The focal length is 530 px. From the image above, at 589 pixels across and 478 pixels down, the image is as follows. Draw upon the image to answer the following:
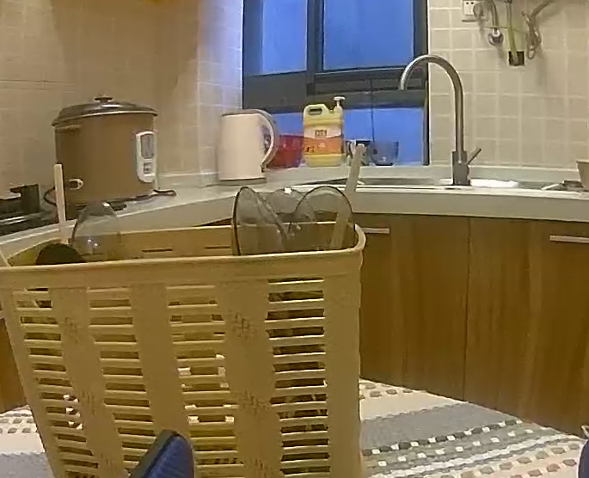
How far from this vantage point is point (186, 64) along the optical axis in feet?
5.633

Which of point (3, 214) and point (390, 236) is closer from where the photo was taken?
point (3, 214)

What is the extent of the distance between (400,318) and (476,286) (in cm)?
19.5

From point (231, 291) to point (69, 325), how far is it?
8.5 centimetres

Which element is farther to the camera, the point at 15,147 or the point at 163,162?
the point at 163,162

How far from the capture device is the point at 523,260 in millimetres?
1058

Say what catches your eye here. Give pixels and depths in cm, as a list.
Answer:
- sink tap (460, 133): 147.4 cm

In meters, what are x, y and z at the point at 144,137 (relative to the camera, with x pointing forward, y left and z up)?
(1.237, 0.368, 0.247)

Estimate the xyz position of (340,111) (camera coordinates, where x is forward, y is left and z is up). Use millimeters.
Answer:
(1817, -152, 448)

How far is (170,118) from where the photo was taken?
1767 millimetres

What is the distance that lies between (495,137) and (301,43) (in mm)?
803

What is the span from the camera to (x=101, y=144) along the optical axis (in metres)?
1.174

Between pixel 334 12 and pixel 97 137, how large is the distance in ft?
3.467

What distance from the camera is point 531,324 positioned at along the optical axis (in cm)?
107.2

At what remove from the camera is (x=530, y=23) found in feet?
4.745

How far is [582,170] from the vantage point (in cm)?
114.7

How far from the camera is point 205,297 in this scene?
0.227 m

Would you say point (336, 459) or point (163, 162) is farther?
point (163, 162)
